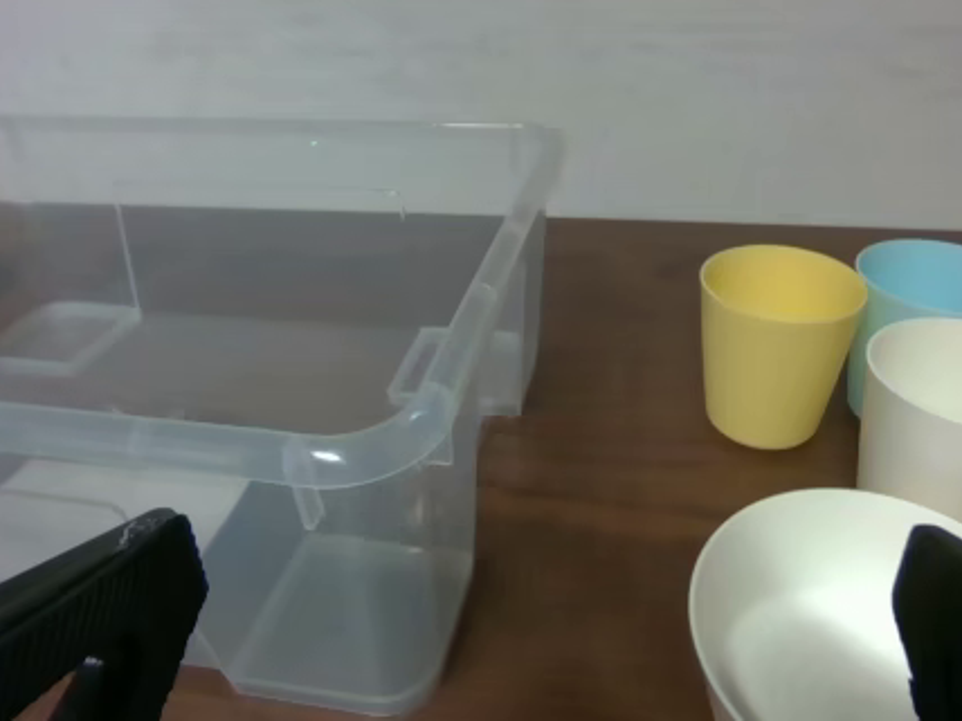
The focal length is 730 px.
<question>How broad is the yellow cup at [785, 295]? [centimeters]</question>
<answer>around 6 cm</answer>
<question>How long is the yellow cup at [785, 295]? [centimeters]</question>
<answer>around 10 cm</answer>
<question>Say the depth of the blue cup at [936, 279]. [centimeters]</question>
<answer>around 36 cm</answer>
